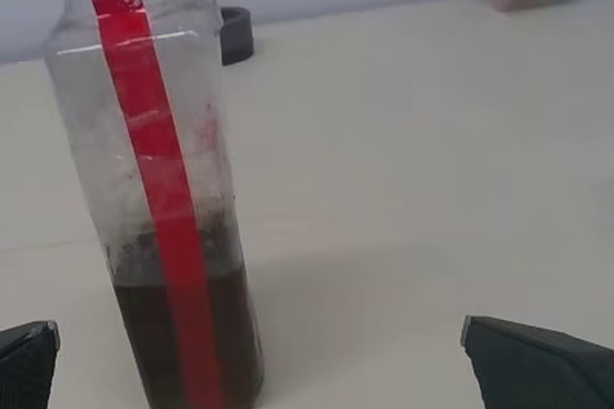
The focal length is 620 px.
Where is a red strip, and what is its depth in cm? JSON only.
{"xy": [125, 28], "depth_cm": 15.4}
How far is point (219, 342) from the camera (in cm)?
20.6
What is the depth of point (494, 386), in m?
0.09
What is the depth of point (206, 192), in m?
0.18
